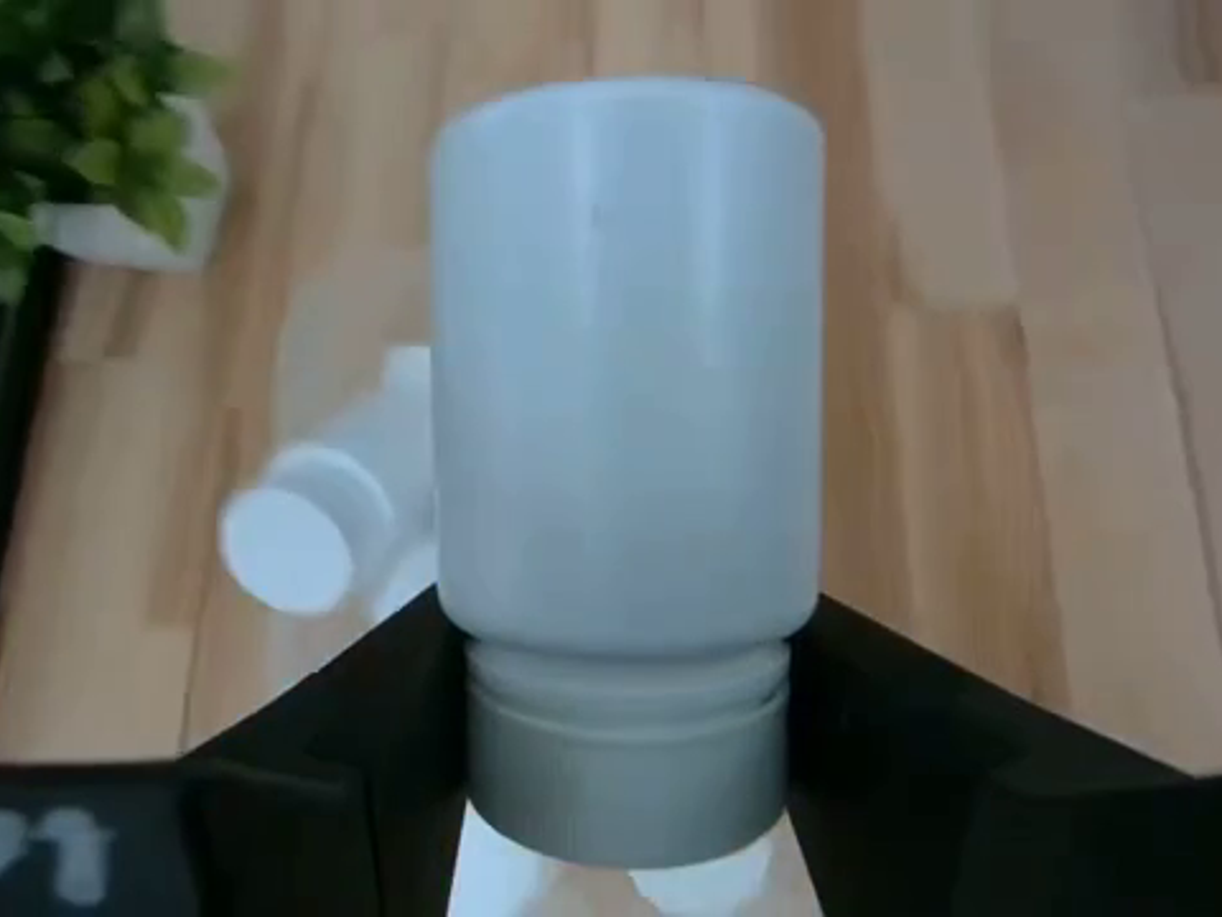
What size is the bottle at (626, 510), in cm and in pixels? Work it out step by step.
Actual size ≈ 6.8 cm
Opposite edges: (626, 80), (626, 867)
Size in pixels = 867 - 80 = 787 px
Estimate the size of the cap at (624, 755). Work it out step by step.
Actual size ≈ 3.1 cm
Opposite edges: (468, 754), (784, 757)
Size in pixels = √((784 - 468)² + (757 - 754)²) = 316 px
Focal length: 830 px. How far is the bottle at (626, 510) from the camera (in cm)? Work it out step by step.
Distance from the camera = focal length · actual size / size in pixels = 830 · 6.8 / 787 = 7.2 cm
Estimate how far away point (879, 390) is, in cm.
29.1
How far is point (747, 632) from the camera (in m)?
0.074
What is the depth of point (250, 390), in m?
0.343
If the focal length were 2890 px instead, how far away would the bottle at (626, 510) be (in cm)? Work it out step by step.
Distance from the camera = focal length · actual size / size in pixels = 2890 · 6.8 / 787 = 25.0 cm
